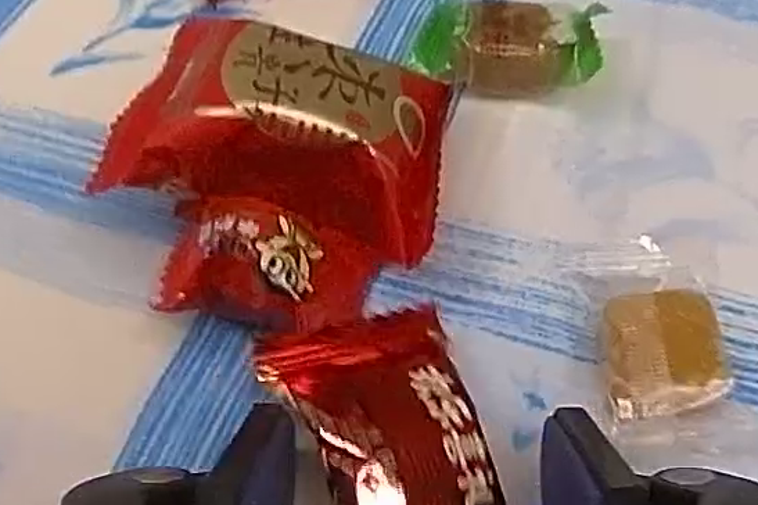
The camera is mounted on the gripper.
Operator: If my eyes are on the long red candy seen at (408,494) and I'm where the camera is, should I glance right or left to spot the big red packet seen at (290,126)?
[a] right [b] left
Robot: [b] left
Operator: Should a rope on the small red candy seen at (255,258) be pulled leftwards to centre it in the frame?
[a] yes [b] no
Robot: [b] no
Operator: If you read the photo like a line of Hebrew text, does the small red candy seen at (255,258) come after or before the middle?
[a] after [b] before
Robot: [a] after
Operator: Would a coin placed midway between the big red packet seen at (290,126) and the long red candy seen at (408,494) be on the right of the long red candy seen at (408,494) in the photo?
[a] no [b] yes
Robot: [a] no
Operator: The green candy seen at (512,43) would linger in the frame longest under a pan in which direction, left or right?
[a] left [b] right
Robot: [b] right
